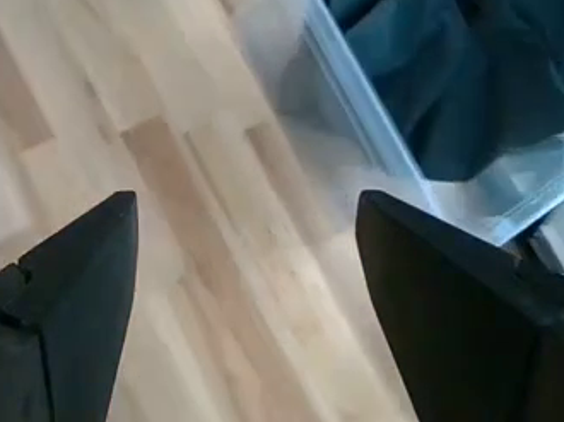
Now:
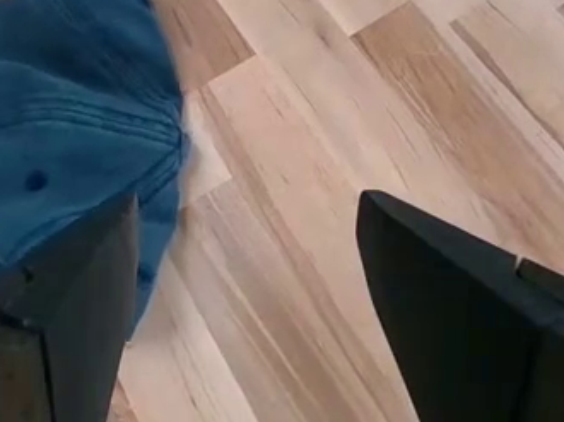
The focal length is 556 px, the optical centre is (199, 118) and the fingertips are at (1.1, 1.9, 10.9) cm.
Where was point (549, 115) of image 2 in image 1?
[229, 205]
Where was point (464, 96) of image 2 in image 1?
[184, 185]
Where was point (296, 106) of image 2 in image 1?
[82, 182]
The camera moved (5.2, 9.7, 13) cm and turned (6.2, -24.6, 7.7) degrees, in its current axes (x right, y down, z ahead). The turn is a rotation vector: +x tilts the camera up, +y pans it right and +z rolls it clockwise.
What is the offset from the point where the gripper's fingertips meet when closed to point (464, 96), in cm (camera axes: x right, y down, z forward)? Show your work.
Same point in image 1: (184, 185)
Lens distortion: small
With the camera's turn undone = (184, 185) rotated by (-6.2, 24.6, -7.7) degrees = (453, 241)
Disparity in y = 241 − 96 = 145 px
Pixels from centre = 241 − 118 = 123 px
Depth = (focal length × move down − pixels from centre × move ahead) / disparity = (556 × 9.7 − 123 × 13) / 145 = (5393.2 − 1599) / 145 = 3794.2 / 145 = 26.2 cm
Right of the camera = (x − centre x) × depth / focal length = (464 − 199) × 26.2 / 556 = 12.5 cm
Down from the camera = (y − centre y) × depth / focal length = (96 − 118) × 26.2 / 556 = -1.0 cm
Offset = (right, down, depth) − fingertips = (12.5, -1.0, 26.2) − (1.1, 1.9, 10.9) = (11.4, -2.9, 15.3) cm
Is that point where the fingertips would close? no
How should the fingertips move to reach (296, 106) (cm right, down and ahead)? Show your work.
Same point in image 1: (82, 182)
Lens distortion: small
With the camera's turn undone = (82, 182) rotated by (-6.2, 24.6, -7.7) degrees = (338, 244)
Disparity in y = 244 − 106 = 138 px
Pixels from centre = 244 − 118 = 126 px
Depth = (focal length × move down − pixels from centre × move ahead) / disparity = (556 × 9.7 − 126 × 13) / 138 = (5393.2 − 1638) / 138 = 3755.2 / 138 = 27.2 cm
Right of the camera = (x − centre x) × depth / focal length = (296 − 199) × 27.2 / 556 = 4.7 cm
Down from the camera = (y − centre y) × depth / focal length = (106 − 118) × 27.2 / 556 = -0.6 cm
Offset = (right, down, depth) − fingertips = (4.7, -0.6, 27.2) − (1.1, 1.9, 10.9) = (3.6, -2.5, 16.3) cm
Is that point where the fingertips would close? no
